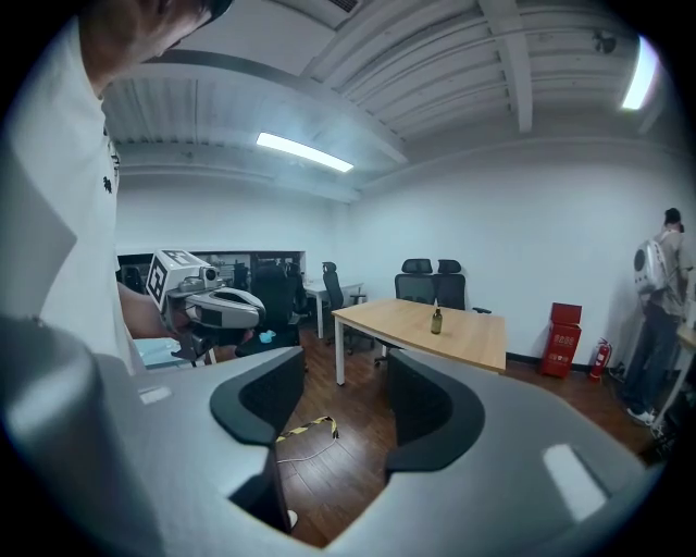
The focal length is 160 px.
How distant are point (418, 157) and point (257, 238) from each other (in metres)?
2.395

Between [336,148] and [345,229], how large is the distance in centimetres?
126.4

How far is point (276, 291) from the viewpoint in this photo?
1225mm

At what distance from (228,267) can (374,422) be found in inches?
95.73

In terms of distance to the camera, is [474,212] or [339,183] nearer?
[474,212]

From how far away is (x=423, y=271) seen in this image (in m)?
1.483

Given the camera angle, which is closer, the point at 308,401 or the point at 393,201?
the point at 308,401

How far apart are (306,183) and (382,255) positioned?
4.579ft

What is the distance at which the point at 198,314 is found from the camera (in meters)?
0.146

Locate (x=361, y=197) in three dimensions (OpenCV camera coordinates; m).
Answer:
(0.194, -1.232, 2.398)

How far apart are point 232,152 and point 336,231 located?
1.952 meters

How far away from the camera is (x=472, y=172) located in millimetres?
1267

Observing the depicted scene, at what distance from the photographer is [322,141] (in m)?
1.562

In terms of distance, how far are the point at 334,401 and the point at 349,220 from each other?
2478 mm

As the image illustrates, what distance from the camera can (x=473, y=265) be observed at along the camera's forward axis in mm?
1441

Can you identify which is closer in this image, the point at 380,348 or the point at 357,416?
the point at 357,416

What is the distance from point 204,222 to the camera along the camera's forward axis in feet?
5.540

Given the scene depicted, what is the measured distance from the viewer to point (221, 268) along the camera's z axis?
1934mm

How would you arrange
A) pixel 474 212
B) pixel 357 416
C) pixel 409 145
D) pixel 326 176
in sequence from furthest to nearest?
pixel 326 176
pixel 409 145
pixel 474 212
pixel 357 416

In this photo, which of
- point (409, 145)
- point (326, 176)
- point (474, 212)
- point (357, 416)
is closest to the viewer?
point (357, 416)

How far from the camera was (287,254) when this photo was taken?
2.529 m

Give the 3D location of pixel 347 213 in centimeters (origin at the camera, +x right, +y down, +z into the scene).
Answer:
(-2.8, -107.3, 268.8)

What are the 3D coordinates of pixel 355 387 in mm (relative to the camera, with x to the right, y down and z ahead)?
(47, 866, 1135)
